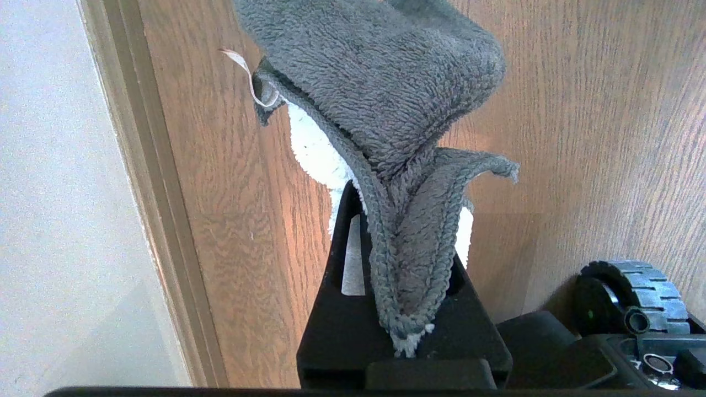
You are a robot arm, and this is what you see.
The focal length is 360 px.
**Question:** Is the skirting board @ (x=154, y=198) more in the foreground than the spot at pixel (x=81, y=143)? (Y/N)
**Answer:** N

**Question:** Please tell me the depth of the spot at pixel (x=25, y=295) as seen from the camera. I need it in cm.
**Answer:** 30.9 cm

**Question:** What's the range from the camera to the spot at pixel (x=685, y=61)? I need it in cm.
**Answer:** 40.5 cm

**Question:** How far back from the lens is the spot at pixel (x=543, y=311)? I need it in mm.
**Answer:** 511 mm

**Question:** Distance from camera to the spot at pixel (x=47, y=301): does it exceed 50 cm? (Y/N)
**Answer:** N

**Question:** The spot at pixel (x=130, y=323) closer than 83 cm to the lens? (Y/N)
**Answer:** Y

